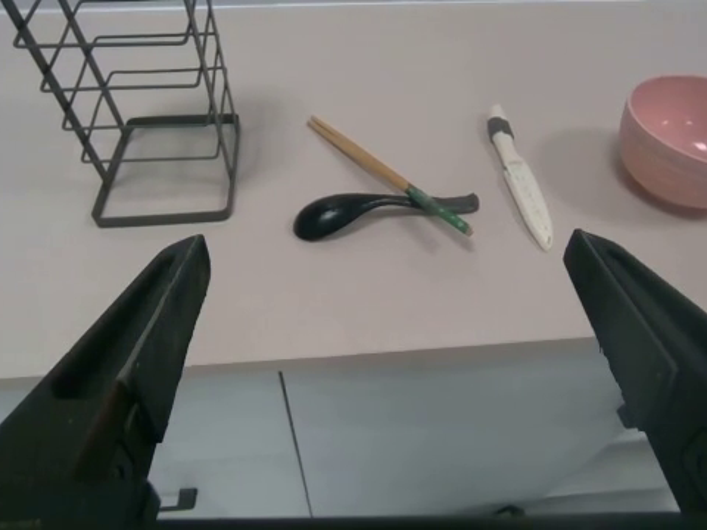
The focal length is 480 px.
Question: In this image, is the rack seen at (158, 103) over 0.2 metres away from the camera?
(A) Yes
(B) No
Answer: A

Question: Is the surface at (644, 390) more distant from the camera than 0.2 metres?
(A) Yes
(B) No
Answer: B

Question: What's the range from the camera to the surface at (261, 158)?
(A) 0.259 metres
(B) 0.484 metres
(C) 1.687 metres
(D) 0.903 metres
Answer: B

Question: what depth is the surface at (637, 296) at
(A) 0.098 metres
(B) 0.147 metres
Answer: A

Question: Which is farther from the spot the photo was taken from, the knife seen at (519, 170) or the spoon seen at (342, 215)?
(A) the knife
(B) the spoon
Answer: A

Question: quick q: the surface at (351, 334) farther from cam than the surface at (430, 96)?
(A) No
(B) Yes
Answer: A

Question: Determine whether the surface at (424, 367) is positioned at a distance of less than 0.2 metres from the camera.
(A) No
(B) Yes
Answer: A

